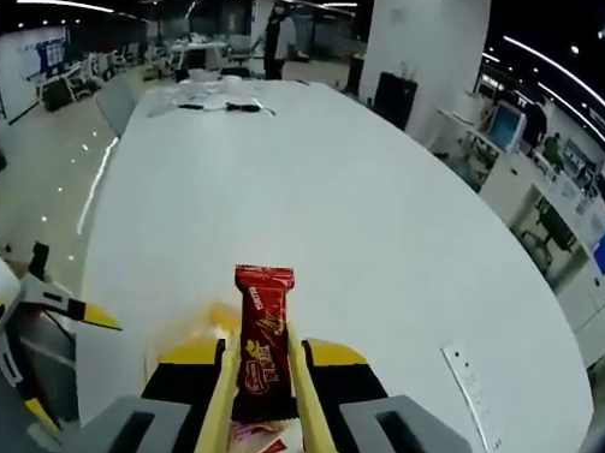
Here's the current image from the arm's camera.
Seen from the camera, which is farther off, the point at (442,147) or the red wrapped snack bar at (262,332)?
The farther one is the point at (442,147).
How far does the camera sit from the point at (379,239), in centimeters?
Roughly 52.6 cm.
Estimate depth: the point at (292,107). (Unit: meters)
Looks like 1.057 m.
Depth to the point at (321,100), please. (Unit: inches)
About 48.4 in.
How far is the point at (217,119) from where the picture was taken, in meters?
About 0.851 m.
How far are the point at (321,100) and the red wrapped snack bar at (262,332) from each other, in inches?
~52.2 in
